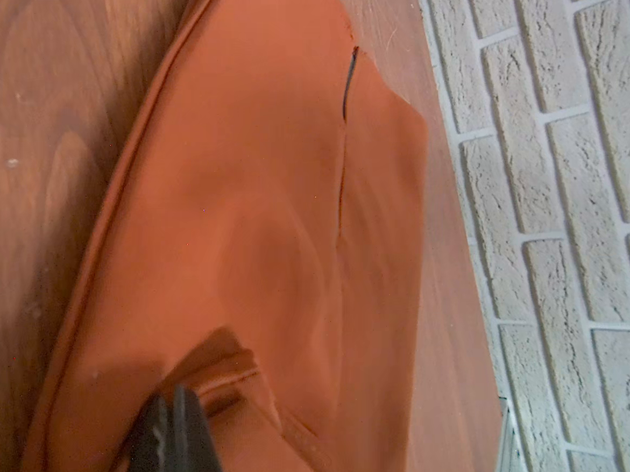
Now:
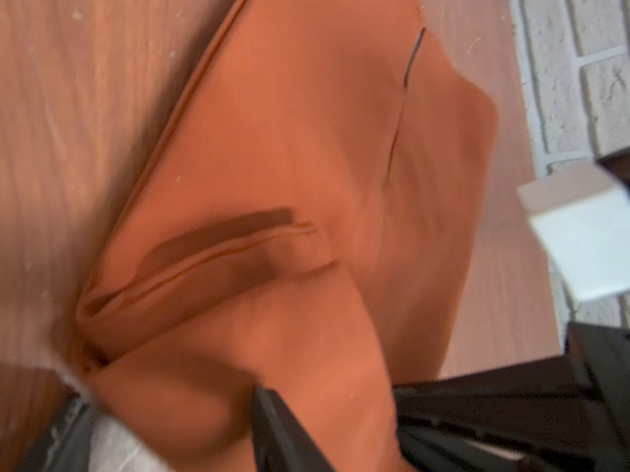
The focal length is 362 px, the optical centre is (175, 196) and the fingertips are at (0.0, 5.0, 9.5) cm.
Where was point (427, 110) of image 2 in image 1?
[367, 140]
